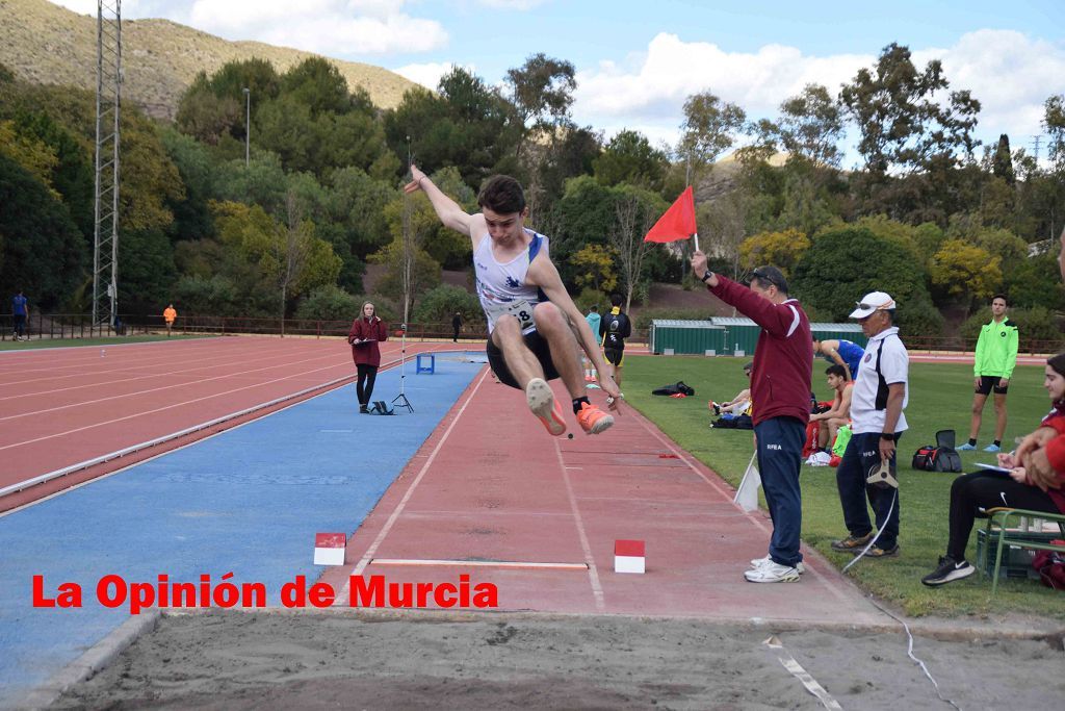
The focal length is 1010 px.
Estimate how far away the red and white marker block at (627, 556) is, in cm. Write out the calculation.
Edges: (629, 539), (629, 573)
Actual span: about 23.0 cm
Apparent span = 573 - 539 = 34 px
Distance = focal length * actual span / apparent span = 1010 * 23.0 / 34 = 683.2 cm
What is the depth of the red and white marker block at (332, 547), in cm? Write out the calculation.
Edges: (329, 532), (329, 566)
Actual span: about 22.5 cm
Apparent span = 566 - 532 = 34 px
Distance = focal length * actual span / apparent span = 1010 * 22.5 / 34 = 668.4 cm
